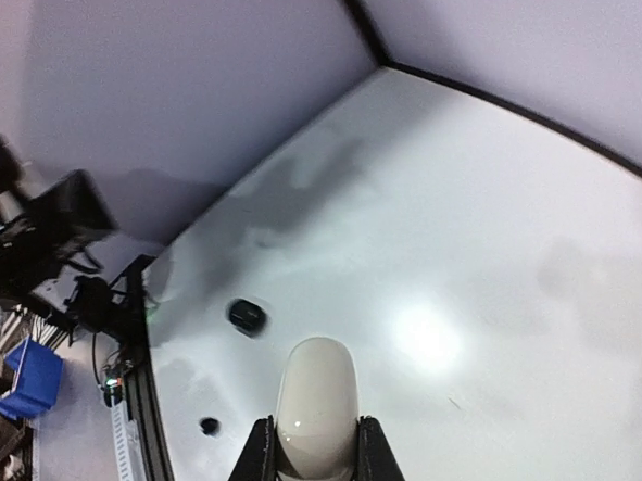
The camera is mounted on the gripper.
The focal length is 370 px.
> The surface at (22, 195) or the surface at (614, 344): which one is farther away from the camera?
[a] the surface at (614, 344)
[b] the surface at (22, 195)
[b] the surface at (22, 195)
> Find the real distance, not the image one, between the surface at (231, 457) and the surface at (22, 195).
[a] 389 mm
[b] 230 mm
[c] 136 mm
[a] 389 mm
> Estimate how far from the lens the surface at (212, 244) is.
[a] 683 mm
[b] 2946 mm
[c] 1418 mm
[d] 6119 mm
[a] 683 mm
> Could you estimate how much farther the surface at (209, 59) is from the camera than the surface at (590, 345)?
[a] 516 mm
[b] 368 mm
[b] 368 mm
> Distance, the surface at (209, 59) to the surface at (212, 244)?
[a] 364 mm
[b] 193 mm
[a] 364 mm
